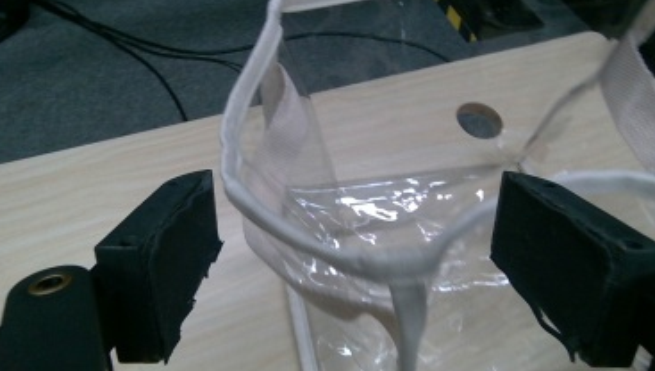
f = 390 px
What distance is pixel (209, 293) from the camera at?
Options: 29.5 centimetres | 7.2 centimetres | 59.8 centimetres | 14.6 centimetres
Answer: 29.5 centimetres
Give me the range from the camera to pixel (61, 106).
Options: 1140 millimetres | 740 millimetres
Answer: 1140 millimetres
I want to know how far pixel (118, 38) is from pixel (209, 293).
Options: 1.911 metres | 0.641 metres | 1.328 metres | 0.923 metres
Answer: 1.328 metres
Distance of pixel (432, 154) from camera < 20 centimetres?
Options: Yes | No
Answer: No
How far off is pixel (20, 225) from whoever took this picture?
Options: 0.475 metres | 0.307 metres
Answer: 0.307 metres
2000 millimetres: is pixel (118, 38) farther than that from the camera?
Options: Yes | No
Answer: No
